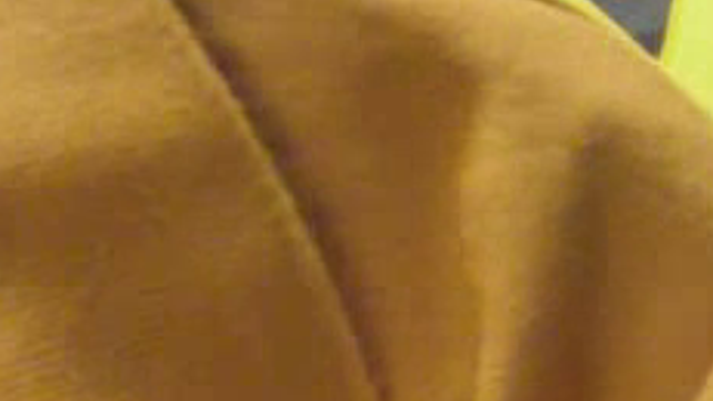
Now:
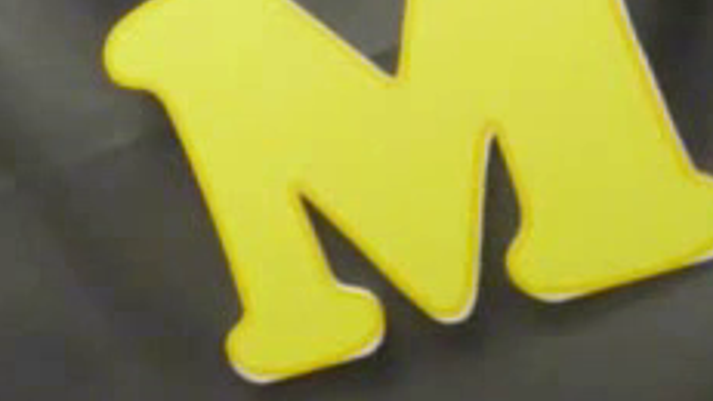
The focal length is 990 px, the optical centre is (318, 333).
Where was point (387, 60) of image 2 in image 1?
[651, 41]
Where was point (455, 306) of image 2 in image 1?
hidden
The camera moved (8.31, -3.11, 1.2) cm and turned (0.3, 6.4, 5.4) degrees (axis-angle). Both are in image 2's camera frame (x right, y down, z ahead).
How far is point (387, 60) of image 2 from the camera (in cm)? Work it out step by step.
Same point in image 1: (651, 41)
Lens distortion: too large to triangulate
Depth ≈ 59.0 cm
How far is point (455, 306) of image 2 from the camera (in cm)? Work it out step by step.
Same point in image 1: hidden, so can't triangulate
Depth ≈ 60.0 cm
